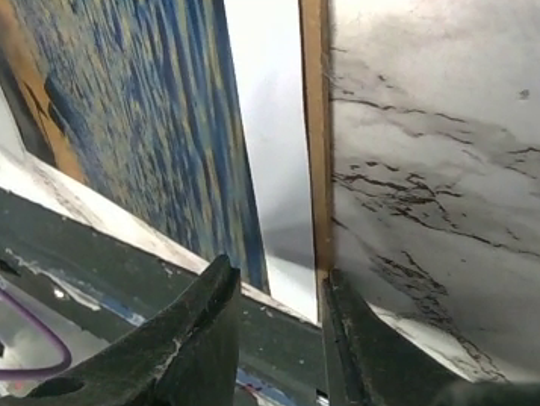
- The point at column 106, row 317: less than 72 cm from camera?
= yes
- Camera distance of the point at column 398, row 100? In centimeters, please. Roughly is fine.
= 10
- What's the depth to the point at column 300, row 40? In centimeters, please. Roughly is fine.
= 10
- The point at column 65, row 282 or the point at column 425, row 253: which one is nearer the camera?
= point at column 425, row 253
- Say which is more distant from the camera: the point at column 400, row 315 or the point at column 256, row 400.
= point at column 256, row 400
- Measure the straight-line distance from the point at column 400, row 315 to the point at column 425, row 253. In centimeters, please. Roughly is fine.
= 3
